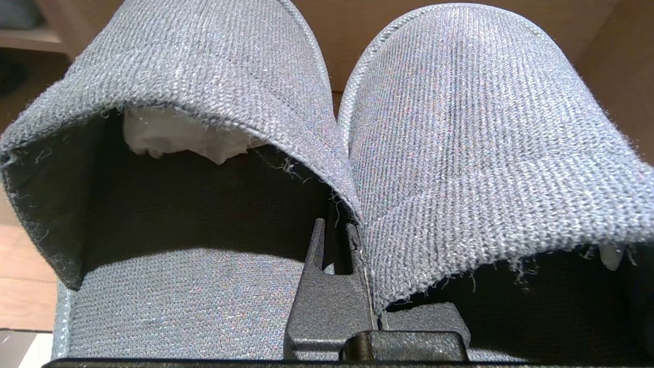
The point at (332, 66) is how far from the camera in mm? Number only. -> 1096
